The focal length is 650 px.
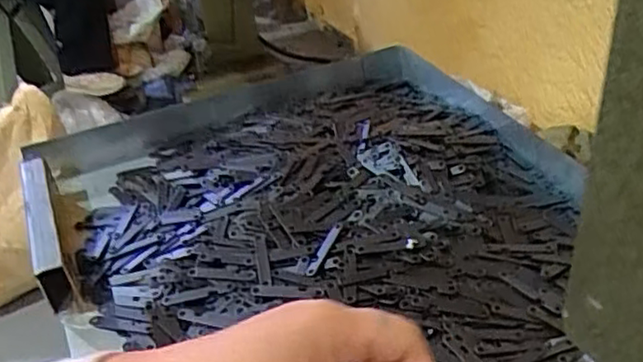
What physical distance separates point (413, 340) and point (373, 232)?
19.4 cm

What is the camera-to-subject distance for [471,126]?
59.8cm

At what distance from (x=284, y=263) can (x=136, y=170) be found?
0.734 feet

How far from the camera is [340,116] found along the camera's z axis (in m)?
0.639

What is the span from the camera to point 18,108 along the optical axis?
162.4 cm

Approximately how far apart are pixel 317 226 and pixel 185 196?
0.142 m

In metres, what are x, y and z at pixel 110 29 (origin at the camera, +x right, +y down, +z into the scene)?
(-0.739, -0.531, 2.486)

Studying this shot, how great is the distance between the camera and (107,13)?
256.4 cm

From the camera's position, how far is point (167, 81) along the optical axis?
2.512m

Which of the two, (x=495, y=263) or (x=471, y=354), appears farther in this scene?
(x=495, y=263)

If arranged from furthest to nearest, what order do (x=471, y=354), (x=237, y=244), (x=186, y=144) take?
(x=186, y=144) > (x=237, y=244) > (x=471, y=354)

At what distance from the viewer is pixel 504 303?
16.77 inches

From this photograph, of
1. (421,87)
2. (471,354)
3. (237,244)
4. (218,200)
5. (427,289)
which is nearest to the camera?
(471,354)

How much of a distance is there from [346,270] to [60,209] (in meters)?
0.280

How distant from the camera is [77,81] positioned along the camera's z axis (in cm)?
247.0

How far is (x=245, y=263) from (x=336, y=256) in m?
0.067

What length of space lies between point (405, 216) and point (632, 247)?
1.340 feet

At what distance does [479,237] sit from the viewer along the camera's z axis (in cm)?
48.0

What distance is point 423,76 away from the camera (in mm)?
723

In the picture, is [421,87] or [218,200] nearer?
[218,200]

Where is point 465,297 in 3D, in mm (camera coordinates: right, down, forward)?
(98, 79, 431)

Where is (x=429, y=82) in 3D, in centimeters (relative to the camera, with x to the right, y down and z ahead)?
(12.1, -10.8, 72.5)
